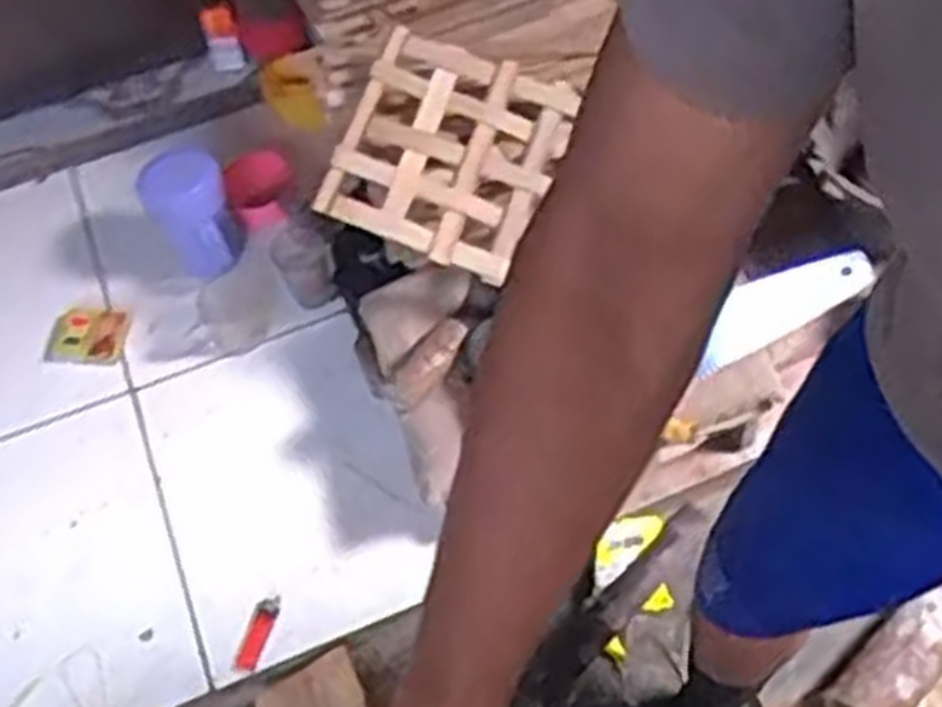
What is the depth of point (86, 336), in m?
1.434
